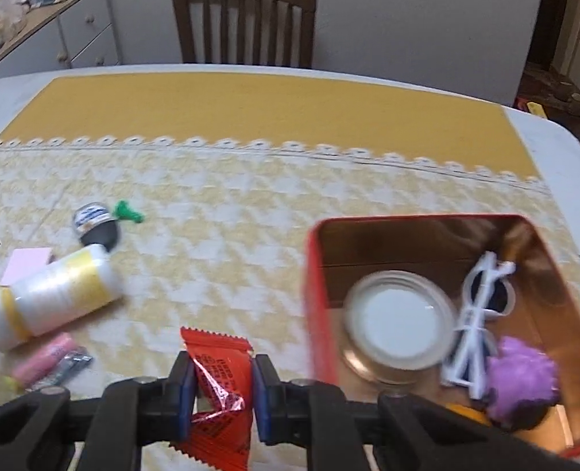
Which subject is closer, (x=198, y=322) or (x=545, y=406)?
(x=545, y=406)

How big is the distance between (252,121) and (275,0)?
0.687m

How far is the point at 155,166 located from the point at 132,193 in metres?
0.043

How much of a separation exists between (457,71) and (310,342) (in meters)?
1.214

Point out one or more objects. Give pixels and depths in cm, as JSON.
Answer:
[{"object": "open red tin", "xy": [312, 273], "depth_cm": 26.0}, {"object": "red snack packet", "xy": [219, 388], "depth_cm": 11.8}, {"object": "pink tube", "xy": [44, 359], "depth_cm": 25.2}, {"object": "wooden chair", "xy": [243, 18], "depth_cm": 107.8}, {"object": "small dark bottle", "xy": [96, 225], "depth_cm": 33.9}, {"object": "purple toy", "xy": [522, 377], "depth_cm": 22.4}]

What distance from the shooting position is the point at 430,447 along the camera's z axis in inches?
2.61

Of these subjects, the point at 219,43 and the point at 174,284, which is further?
the point at 219,43

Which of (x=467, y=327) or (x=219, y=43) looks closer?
(x=467, y=327)

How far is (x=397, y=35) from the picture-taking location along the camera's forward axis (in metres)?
1.137

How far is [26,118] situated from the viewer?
0.492 meters

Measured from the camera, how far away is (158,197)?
386mm

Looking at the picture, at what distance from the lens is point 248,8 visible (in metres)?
1.061

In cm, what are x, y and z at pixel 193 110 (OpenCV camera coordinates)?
(-11.2, -15.2, 49.0)

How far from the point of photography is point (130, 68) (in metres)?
0.579

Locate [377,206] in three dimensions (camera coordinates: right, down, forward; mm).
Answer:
(80, -27, 389)

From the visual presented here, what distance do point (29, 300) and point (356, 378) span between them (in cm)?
22.9

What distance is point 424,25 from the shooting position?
43.40 inches

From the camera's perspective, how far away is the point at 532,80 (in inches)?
92.47
